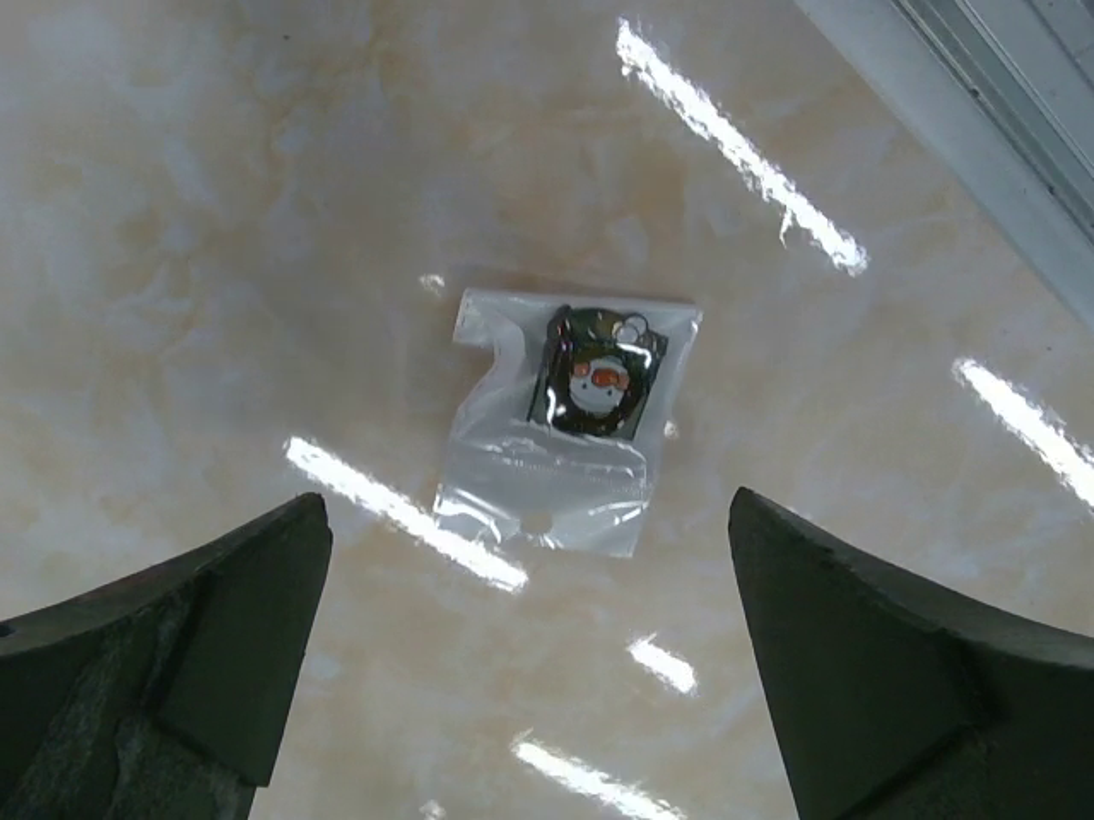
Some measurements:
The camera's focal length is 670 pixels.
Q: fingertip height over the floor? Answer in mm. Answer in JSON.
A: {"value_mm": 23}
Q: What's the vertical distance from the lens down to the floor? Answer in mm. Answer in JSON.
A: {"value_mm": 145}
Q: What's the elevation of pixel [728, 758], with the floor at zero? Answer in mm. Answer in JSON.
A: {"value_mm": 0}
